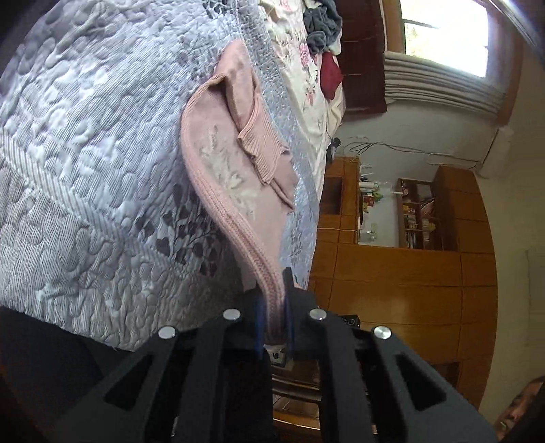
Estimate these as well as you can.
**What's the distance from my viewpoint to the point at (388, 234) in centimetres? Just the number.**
246.1

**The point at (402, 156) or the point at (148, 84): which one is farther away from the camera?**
point at (402, 156)

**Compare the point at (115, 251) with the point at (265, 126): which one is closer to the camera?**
point at (115, 251)

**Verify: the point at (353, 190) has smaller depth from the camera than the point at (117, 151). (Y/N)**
N

